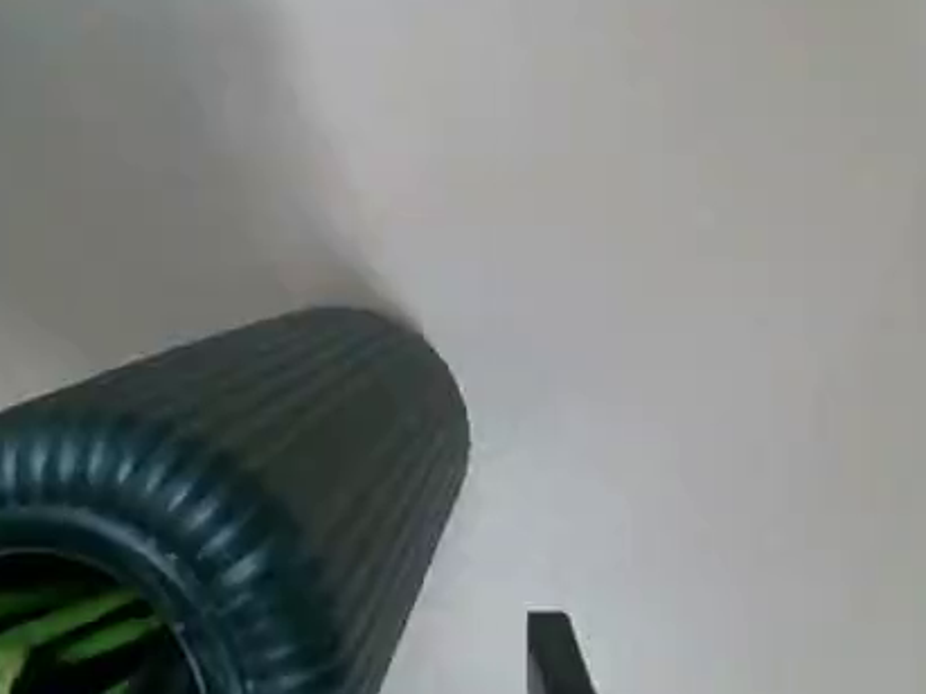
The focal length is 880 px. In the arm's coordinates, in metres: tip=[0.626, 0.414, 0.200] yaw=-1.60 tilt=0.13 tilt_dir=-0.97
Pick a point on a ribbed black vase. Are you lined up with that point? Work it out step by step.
Ribbed black vase: pixel (185, 535)
Where the gripper would land: (378, 642)
Offset right in the image ≈ -0.030 m
Offset up in the image ≈ 0.026 m
Image right, in the arm's axes = (cos(yaw), sin(yaw)) = (cos(-1.60), sin(-1.60)) = (-0.029, -1.000)
Image up, in the arm's axes = (-sin(yaw), cos(yaw)) = (1.000, -0.029)
Move = offset right · image right + offset up · image up = -0.030 · (-0.029, -1.000) + 0.026 · (1.000, -0.029) = (0.027, 0.029) m
Target = tip + move = (0.626, 0.414) + (0.027, 0.029) = (0.653, 0.443) m
Length of the move = √(0.027² + 0.029²) = 0.040 m
Lined up (within 0.02 m)? 0.040 ≥ 0.02, so no
